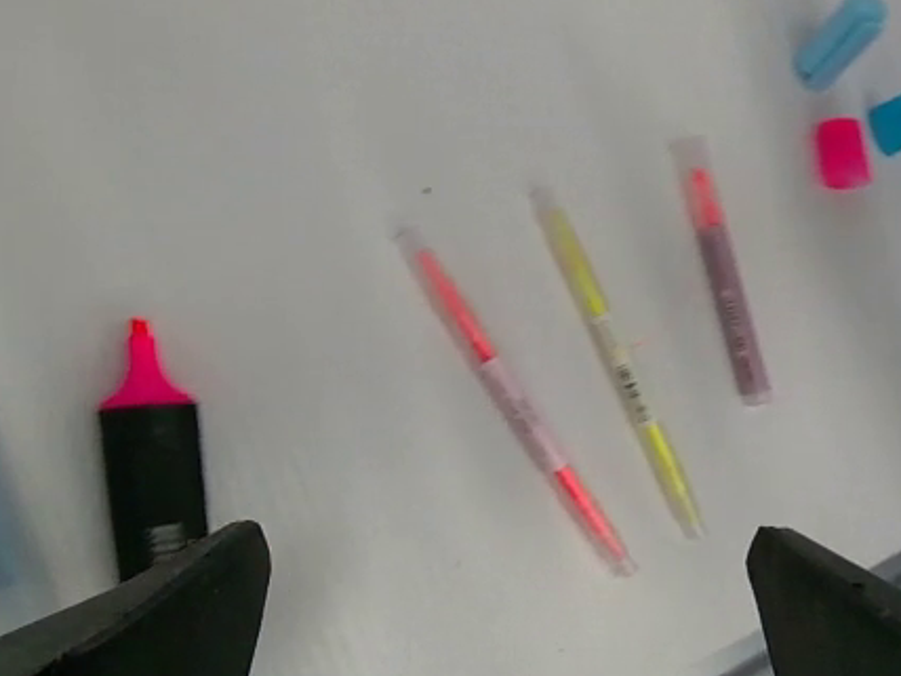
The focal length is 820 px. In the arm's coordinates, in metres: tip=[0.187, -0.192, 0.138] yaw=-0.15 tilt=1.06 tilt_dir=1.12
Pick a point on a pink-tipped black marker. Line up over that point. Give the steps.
Pink-tipped black marker: at (148, 418)
Where the gripper would land: (326, 545)
Gap right in the image ≈ -0.056 m
Gap up in the image ≈ 0.036 m
Image right, in the arm's axes = (cos(yaw), sin(yaw)) = (cos(-0.15), sin(-0.15)) = (0.989, -0.149)
Image up, in the arm's axes = (-sin(yaw), cos(yaw)) = (0.149, 0.989)
Move = gap right * image right + gap up * image up = -0.056 * (0.989, -0.149) + 0.036 * (0.149, 0.989) = (-0.050, 0.044) m
Target = tip + move = (0.187, -0.192) + (-0.050, 0.044) = (0.137, -0.148) m
Length of the move = sqrt((-0.050)^2 + 0.044^2) = 0.067 m
Lined up before moving (within 0.02 m)? 0.067 >= 0.02, so no
